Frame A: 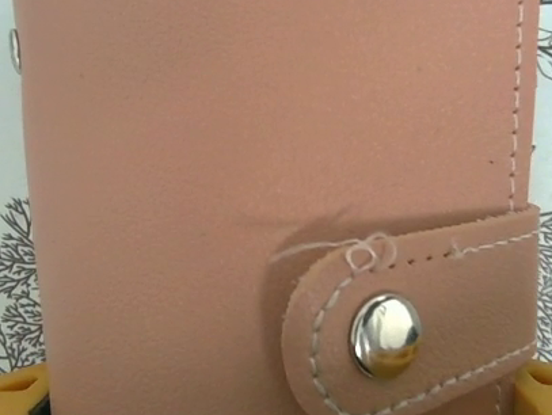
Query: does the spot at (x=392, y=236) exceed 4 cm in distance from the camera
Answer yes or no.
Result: yes
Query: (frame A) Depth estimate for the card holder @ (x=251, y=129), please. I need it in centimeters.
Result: 6.0 cm
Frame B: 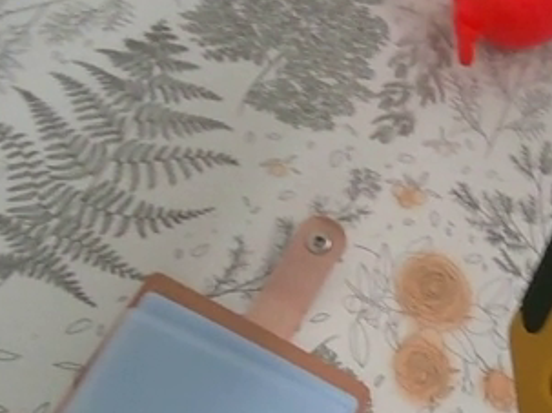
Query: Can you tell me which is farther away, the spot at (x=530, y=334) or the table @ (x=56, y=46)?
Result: the table @ (x=56, y=46)
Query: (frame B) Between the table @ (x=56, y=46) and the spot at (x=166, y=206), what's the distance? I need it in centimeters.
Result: 9.7 cm
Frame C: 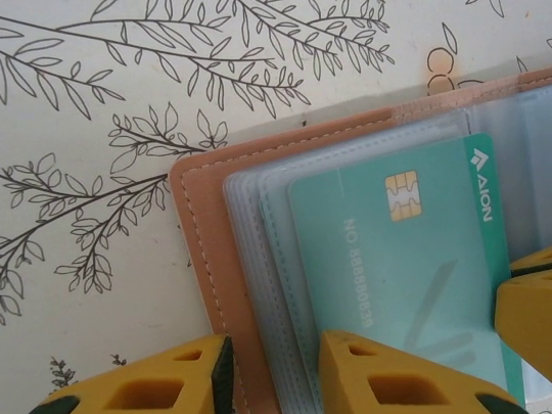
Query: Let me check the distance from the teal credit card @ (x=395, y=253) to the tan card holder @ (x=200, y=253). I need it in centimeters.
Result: 4.7 cm
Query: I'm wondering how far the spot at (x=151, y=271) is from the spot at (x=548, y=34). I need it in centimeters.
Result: 13.9 cm
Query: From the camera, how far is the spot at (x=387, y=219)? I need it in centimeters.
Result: 9.7 cm
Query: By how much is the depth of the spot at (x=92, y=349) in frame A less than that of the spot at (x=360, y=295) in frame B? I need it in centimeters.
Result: 25.8 cm
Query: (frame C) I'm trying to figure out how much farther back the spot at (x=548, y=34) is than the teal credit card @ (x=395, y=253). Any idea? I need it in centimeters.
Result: 2.9 cm
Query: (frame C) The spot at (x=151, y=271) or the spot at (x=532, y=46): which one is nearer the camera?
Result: the spot at (x=151, y=271)
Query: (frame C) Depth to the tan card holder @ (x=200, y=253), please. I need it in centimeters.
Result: 9.6 cm
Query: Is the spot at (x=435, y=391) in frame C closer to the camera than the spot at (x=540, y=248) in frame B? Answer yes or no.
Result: yes
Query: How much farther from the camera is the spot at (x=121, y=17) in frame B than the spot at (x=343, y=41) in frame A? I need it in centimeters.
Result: 31.3 cm
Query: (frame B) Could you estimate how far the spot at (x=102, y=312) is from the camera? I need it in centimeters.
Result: 29.2 cm
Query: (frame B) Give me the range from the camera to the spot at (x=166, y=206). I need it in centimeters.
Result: 32.3 cm
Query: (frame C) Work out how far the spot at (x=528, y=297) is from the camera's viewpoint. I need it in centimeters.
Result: 9.6 cm
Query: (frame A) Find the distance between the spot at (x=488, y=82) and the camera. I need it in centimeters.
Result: 7.0 cm
